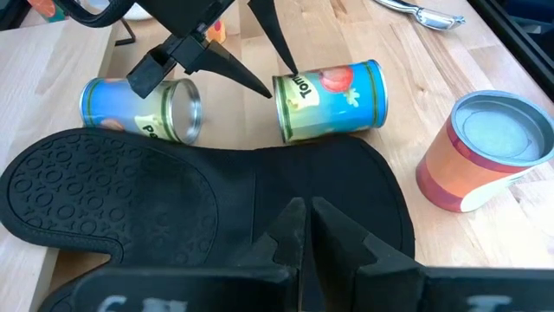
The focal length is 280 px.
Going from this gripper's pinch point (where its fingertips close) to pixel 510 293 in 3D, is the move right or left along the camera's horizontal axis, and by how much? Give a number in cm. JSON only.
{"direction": "right", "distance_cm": 1.9}

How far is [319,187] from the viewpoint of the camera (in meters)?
0.255

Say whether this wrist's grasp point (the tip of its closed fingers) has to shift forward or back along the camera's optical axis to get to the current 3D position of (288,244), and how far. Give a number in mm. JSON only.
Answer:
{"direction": "back", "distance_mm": 42}

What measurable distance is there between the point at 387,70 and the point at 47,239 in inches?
14.92

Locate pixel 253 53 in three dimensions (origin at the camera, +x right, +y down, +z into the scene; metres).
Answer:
(-0.036, -0.145, 0.385)

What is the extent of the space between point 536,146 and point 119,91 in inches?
13.56

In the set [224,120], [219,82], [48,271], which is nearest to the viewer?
[48,271]

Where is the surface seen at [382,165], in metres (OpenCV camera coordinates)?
(0.094, 0.006, 0.258)

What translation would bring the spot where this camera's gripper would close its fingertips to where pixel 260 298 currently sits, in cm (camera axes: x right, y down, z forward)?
(-1.2, -0.1, -7.4)

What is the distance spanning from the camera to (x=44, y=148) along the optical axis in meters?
0.252

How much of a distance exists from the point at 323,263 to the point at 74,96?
1.118ft

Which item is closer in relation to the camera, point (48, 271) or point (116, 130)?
point (48, 271)

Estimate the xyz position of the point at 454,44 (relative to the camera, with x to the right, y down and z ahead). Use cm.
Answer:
(22.4, -14.6, 35.4)

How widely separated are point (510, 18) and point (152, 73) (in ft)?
1.456

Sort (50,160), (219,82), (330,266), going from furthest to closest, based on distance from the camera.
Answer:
(219,82) → (50,160) → (330,266)

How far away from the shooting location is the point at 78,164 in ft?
0.818

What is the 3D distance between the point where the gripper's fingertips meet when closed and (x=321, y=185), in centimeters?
14.9

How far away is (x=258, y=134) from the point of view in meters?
0.311

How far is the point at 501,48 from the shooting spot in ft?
1.122

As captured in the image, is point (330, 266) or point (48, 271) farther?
point (48, 271)

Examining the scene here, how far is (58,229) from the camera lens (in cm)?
22.1

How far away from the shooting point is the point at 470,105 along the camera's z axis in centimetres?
20.9

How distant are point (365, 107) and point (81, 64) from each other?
1.087 feet

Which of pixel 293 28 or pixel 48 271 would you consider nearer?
pixel 48 271

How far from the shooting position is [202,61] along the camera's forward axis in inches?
8.86

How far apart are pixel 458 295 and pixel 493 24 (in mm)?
465

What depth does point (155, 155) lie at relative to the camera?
27.2 centimetres
